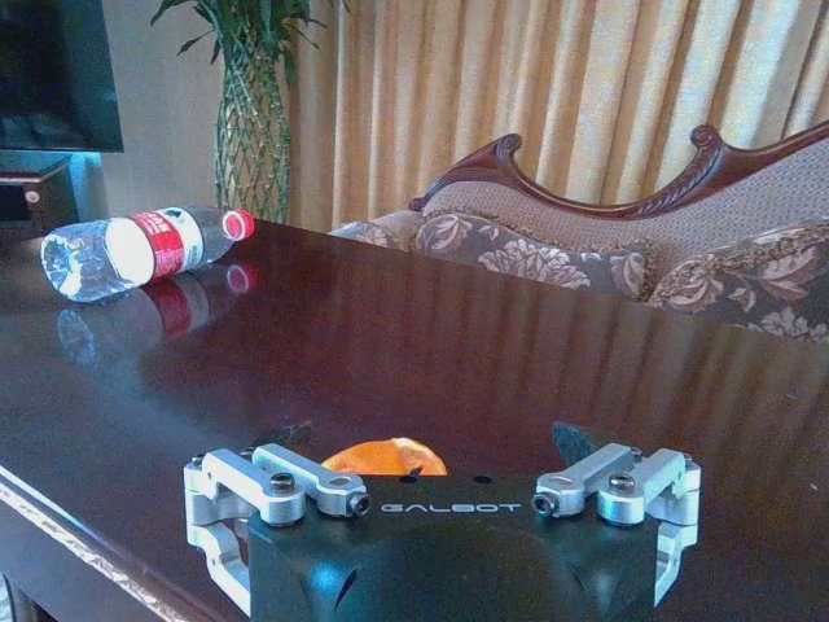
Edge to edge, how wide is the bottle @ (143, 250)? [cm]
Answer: around 6.0 centimetres
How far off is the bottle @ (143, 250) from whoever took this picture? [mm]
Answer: around 438 millimetres
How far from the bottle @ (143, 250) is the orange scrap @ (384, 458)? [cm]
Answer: around 32.5 centimetres
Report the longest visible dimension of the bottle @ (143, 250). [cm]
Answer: around 20.4 centimetres
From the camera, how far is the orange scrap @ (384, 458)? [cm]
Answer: around 23.2 centimetres
